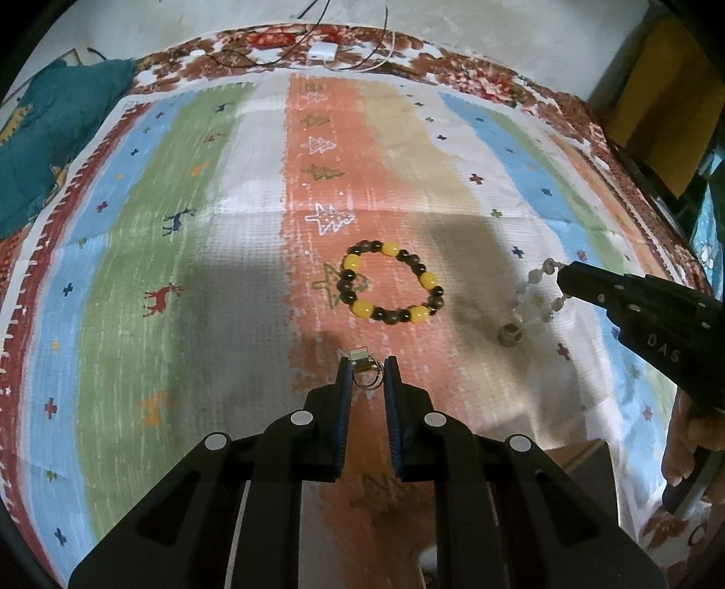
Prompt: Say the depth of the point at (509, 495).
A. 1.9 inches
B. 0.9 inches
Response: A

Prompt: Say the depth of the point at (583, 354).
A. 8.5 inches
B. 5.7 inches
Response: A

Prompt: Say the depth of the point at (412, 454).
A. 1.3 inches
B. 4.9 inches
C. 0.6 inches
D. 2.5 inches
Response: D

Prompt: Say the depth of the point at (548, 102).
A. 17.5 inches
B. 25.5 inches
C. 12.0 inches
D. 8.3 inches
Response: B

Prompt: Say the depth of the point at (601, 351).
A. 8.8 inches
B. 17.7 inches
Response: A

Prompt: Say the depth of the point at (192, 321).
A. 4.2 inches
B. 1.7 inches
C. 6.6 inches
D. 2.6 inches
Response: C

